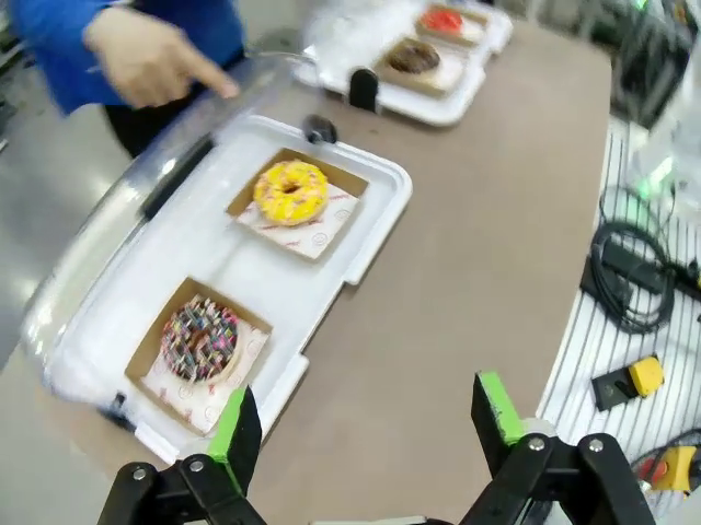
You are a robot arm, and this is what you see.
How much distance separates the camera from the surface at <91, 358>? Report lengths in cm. Approx. 43.3 centimeters.
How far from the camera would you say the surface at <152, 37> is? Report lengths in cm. Approx. 30.0 centimeters.
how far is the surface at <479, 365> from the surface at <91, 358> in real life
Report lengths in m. Approx. 0.483 meters.
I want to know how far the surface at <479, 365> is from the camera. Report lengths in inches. Approx. 16.6 inches.
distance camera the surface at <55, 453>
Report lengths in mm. Approx. 1154 millimeters.
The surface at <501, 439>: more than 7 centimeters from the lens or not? Yes.
